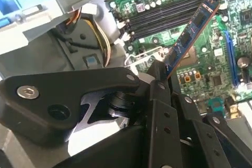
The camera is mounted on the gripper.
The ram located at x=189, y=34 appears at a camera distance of 13.8 cm.
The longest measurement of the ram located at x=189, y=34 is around 5.3 cm.
